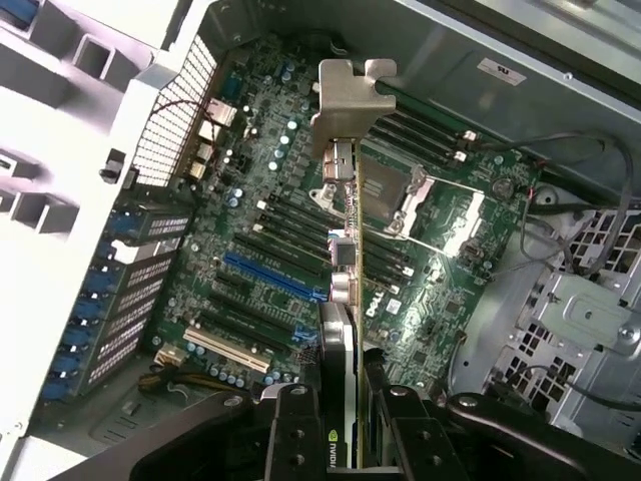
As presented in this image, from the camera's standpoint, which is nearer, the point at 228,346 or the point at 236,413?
the point at 236,413

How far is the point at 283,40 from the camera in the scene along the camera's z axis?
0.359m

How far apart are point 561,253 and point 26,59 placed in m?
0.511

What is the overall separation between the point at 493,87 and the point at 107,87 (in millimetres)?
345

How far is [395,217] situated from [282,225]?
0.348 feet

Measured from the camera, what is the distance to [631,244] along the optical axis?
322mm

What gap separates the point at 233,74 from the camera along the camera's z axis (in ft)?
1.163

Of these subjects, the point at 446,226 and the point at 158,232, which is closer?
the point at 158,232

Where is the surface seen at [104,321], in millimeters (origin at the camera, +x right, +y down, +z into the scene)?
(-150, 53, 273)

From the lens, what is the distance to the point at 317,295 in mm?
370

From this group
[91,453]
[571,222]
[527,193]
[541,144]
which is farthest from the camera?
[571,222]

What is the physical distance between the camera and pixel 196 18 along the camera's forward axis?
0.755ft

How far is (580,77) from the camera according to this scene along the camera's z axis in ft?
0.736

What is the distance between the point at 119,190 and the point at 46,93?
8.49 inches

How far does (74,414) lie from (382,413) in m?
0.260

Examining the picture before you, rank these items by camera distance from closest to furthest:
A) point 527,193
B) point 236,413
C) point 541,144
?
point 236,413
point 541,144
point 527,193

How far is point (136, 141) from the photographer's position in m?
0.221

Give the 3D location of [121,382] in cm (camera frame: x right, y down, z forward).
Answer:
(-16.6, 11.5, 32.8)

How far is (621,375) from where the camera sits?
313 millimetres

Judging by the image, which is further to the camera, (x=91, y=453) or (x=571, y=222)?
(x=571, y=222)

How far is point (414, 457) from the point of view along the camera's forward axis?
78mm

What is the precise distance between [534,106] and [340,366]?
0.249 m

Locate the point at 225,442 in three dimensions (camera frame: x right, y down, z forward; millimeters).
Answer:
(-23, 48, 95)
